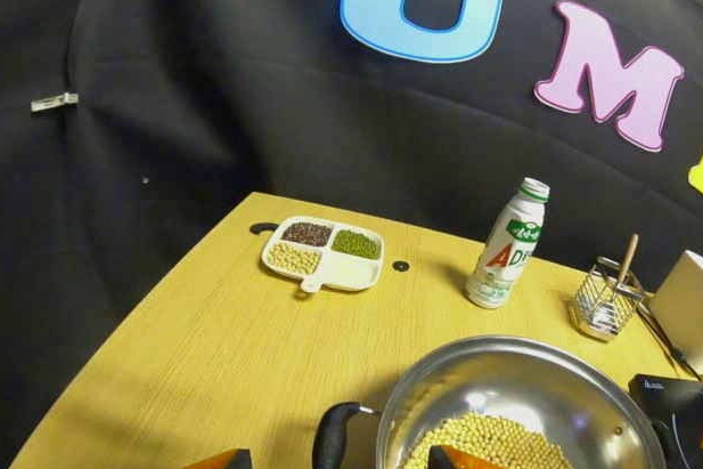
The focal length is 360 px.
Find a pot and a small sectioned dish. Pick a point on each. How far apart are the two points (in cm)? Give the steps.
Pot: pixel (509, 377), depth ≈ 31.2 cm
Small sectioned dish: pixel (343, 272), depth ≈ 47.0 cm
Offset across the image ≈ 19.8 cm
Depth offset = 47.0 − 31.2 = 15.8 cm
Distance = √(offset across the image² + depth offset²) = √(19.8² + 15.8²) = 25.3 cm
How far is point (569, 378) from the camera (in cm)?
29.7
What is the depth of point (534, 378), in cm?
30.9
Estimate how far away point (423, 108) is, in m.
0.586
